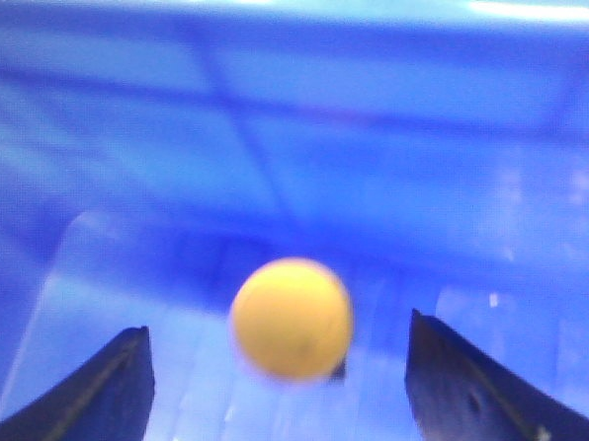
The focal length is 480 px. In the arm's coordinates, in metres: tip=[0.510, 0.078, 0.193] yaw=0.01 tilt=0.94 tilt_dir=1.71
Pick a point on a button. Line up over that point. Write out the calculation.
Button: pixel (293, 318)
Going straight down, the gripper lands at: (293, 379)
Offset right in the image ≈ 0.002 m
Offset up in the image ≈ 0.016 m
Image right, in the arm's axes = (cos(yaw), sin(yaw)) = (cos(0.01), sin(0.01)) = (1.000, 0.010)
Image up, in the arm's axes = (-sin(yaw), cos(yaw)) = (-0.010, 1.000)
Move = offset right * image right + offset up * image up = 0.002 * (1.000, 0.010) + 0.016 * (-0.010, 1.000) = (0.002, 0.016) m
Goal = tip + move = (0.510, 0.078) + (0.002, 0.016) = (0.512, 0.094) m
Distance to move = sqrt(0.002^2 + 0.016^2) = 0.016 m
Lined up before the move (within 0.02 m)? 0.016 < 0.02, so yes
